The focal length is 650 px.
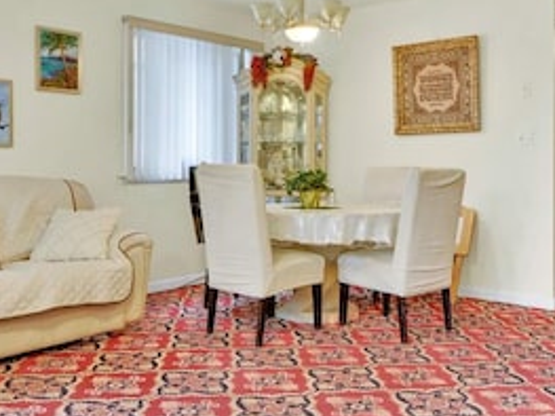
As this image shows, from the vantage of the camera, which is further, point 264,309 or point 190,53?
point 190,53

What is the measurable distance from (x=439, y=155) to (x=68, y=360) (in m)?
3.12

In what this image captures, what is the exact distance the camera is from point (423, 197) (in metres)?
3.44

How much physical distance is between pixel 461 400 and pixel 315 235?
1297 millimetres

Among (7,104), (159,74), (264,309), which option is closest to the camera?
(264,309)

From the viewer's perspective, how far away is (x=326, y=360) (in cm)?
328

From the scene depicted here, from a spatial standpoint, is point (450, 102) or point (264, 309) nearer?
point (264, 309)

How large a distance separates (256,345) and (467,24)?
9.62 ft

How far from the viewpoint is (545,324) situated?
4.05m

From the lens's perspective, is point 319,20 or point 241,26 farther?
point 241,26

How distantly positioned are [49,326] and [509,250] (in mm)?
3151

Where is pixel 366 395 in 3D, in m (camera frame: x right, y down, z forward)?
(0.38, 0.79, 2.76)

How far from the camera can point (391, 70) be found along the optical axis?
5.31 meters

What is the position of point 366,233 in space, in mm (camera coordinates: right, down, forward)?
(504, 140, 3656)

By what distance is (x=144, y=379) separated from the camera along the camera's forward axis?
9.95 feet

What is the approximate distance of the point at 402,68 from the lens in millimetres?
5200

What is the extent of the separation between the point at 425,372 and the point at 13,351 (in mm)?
2004

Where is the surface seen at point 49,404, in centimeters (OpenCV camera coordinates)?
(-93, 80, 272)

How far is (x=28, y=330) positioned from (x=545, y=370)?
2.54m

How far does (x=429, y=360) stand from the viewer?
10.7ft

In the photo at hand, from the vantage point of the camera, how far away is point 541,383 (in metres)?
2.91

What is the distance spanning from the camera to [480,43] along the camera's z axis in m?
4.77

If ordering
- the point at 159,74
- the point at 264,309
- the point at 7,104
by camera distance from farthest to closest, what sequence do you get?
1. the point at 159,74
2. the point at 7,104
3. the point at 264,309
